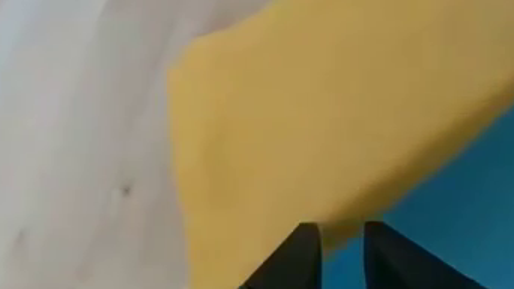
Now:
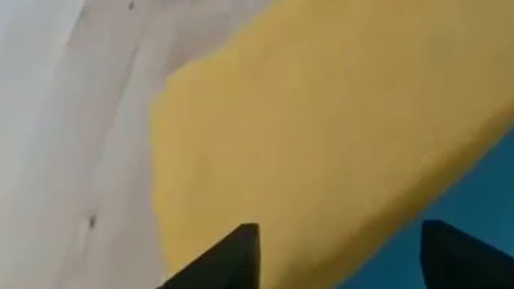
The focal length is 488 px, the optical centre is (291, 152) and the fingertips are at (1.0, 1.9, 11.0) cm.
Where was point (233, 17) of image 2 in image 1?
out of view
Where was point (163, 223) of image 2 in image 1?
[182, 198]
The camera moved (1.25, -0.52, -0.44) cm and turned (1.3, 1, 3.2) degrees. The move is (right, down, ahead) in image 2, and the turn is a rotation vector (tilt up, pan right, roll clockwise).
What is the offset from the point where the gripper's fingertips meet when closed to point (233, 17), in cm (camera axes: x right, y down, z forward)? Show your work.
In image 1: out of view, so can't triangulate
Estimated depth ≈ 22.0 cm
Right of the camera = (x − centre x) × depth ÷ focal length = (233 − 291) × 22.0 ÷ 488 = -2.6 cm
Down from the camera = (y − centre y) × depth ÷ focal length = (17 − 152) × 22.0 ÷ 488 = -6.1 cm
From the fingertips = (right, down, depth) − fingertips = (-2.6, -6.1, 22.0) − (1.0, 1.9, 11.0) = (-3.6, -8.0, 11.0) cm
Between the fingers? no
